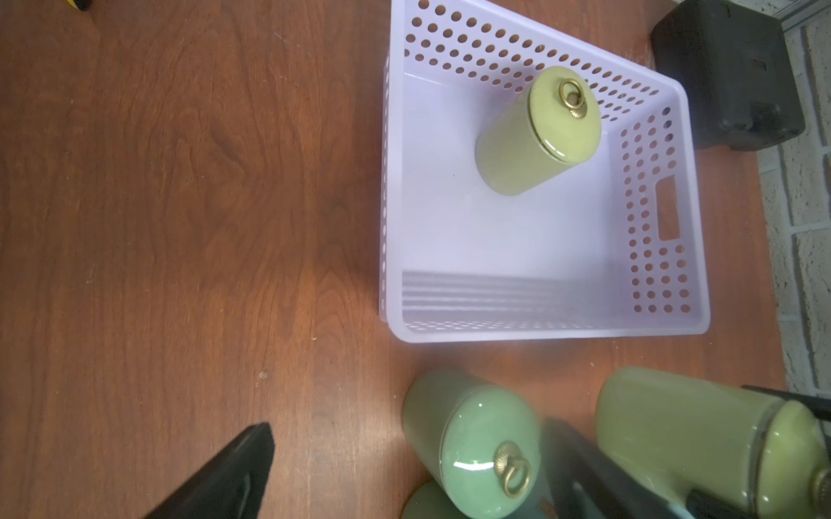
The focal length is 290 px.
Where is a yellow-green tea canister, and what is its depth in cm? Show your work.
Position in the image: (543, 136)
Edges: (509, 105), (570, 167)
Size in pixels = √((570 − 509)² + (167 − 105)²) = 87 px
Real size ≈ 7.5 cm
Distance = focal length × real size / size in pixels = 290 × 7.5 / 87 = 25.0 cm
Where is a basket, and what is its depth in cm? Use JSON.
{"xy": [555, 262], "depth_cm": 33.6}
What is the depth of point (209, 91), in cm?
23.7
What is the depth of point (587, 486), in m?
0.071
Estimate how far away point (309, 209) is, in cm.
25.4
